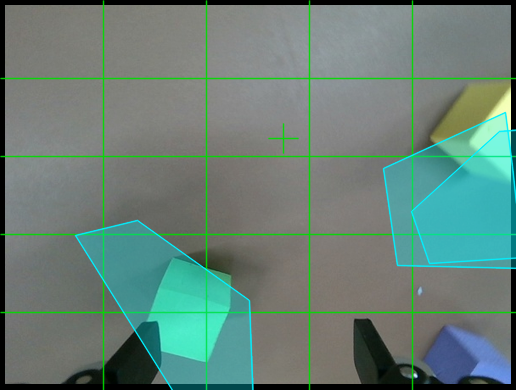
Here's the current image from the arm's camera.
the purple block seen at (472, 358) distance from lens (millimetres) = 340
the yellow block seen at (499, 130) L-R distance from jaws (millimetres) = 190 right
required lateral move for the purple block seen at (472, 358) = right
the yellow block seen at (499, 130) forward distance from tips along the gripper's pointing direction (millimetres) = 110
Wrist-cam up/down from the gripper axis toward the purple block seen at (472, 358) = down
